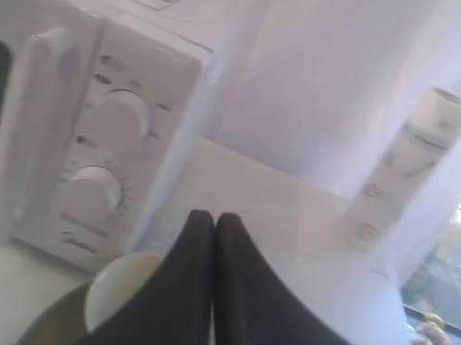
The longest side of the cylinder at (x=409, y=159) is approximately 261 millimetres.
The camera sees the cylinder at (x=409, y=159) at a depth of 612 millimetres.
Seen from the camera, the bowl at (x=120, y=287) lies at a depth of 426 millimetres.
